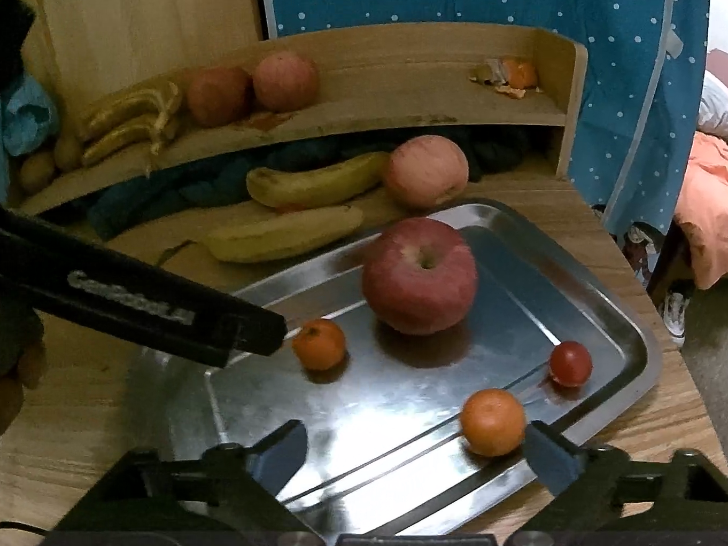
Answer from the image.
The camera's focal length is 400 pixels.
Query: A vertical partition drawn in the image halfway between the banana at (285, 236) and the red apple splits the picture in two. Which part holds the red apple: left or right?
Result: right
Query: Explaining to a person looking back at the camera: is the banana on their left or right relative to the red apple?
Result: right
